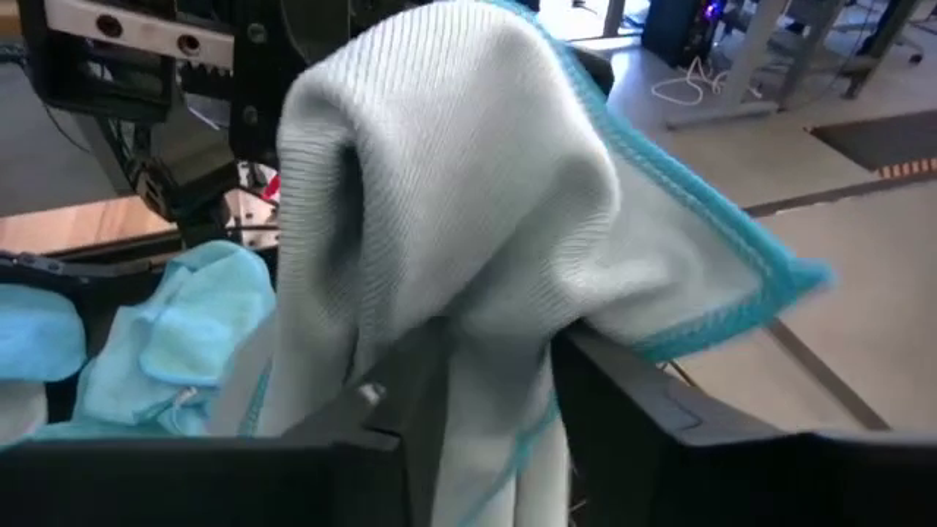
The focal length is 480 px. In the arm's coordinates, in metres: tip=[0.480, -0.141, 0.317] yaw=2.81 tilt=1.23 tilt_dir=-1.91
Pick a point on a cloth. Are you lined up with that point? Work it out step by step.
Cloth: pixel (454, 205)
Going straight down, the gripper lands at: (513, 342)
Gap right in the image ≈ -0.014 m
Gap up in the image ≈ 0.006 m
Image right, in the arm's axes = (cos(yaw), sin(yaw)) = (cos(2.81), sin(2.81)) = (-0.946, 0.326)
Image up, in the arm's axes = (-sin(yaw), cos(yaw)) = (-0.326, -0.946)
Move = gap right × image right + gap up × image up = -0.014 × (-0.946, 0.326) + 0.006 × (-0.326, -0.946) = (0.011, -0.010) m
Goal = tip + move = (0.480, -0.141) + (0.011, -0.010) = (0.491, -0.151) m
Length of the move = √(0.011² + (-0.010)²) = 0.015 m
Lined up (within 0.02 m)? 0.015 < 0.02, so yes
